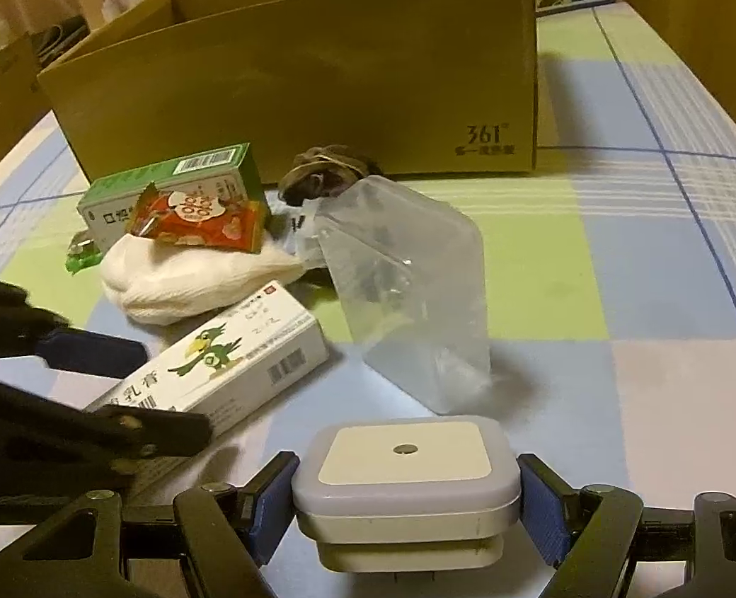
(1) How far is the spot at (x=562, y=175) away from the checked tablecloth at (x=657, y=272) (cm)? Reply in plain English.
Solution: I'd say 10.0 cm.
(2) Estimate the true distance between the square white night-light at (x=405, y=470) and the spot at (x=675, y=455). In cm, please. Reply in plain English.
Solution: Around 12.8 cm, point to point.
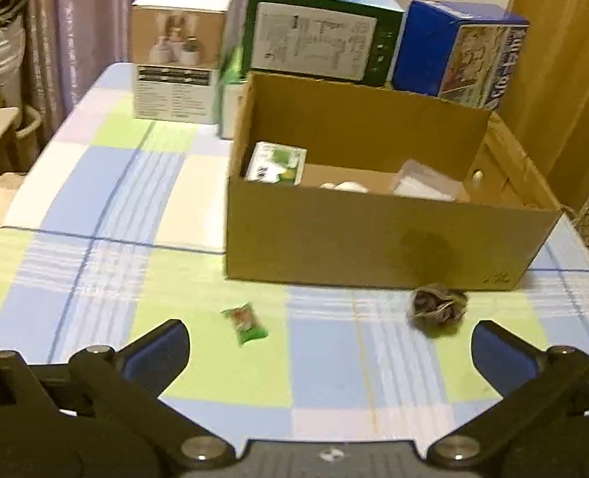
(3) How far is the spot at (x=524, y=165) away from the open cardboard box at (x=372, y=245) (cm)? Reply in plain English.
Solution: I'd say 22.2 cm.
(4) Estimate the true distance between the dark grey scrunchie at (x=437, y=307) and the small green wrapped candy at (x=243, y=318). In cm, please. Reply in plain English.
Solution: Around 18.6 cm, point to point.
